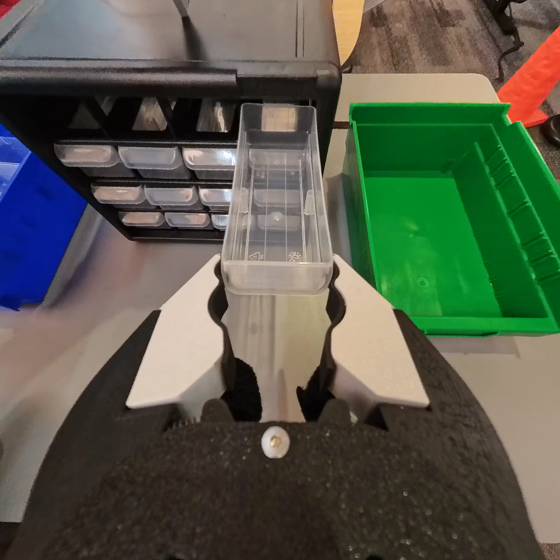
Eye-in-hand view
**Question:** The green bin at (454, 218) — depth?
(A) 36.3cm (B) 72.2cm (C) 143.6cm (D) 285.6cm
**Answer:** A

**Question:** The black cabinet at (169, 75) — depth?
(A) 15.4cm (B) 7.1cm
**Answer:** A

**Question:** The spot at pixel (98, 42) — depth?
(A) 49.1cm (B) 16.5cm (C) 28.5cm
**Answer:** B

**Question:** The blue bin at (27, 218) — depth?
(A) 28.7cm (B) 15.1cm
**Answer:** A

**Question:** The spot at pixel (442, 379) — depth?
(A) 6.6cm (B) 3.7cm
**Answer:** A

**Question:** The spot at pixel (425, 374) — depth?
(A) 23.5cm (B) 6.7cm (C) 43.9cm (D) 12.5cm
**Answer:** B

